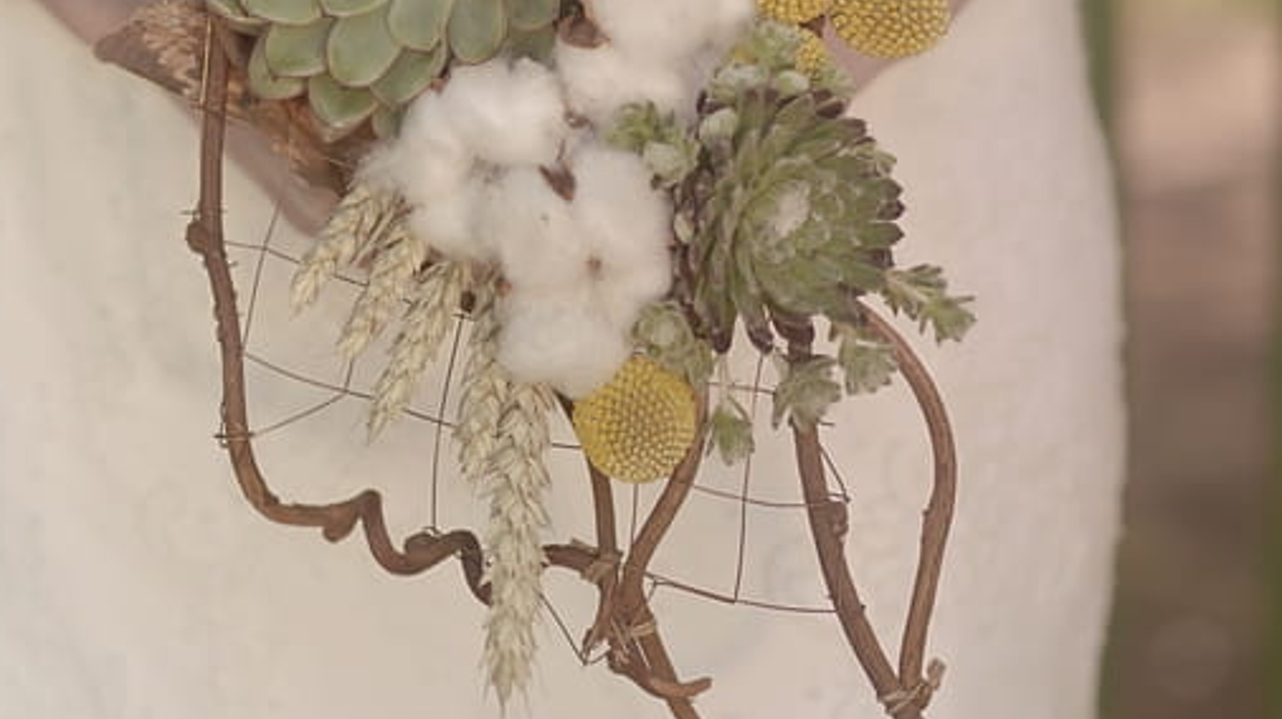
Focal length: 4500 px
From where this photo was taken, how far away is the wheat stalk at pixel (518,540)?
1193 mm
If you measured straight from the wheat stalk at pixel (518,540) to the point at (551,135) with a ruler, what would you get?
108 mm
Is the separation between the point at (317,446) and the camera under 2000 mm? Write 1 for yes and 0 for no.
1
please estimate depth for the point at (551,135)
1188 mm
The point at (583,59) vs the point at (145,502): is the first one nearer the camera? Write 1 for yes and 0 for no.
1
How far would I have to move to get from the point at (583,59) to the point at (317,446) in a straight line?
384 mm
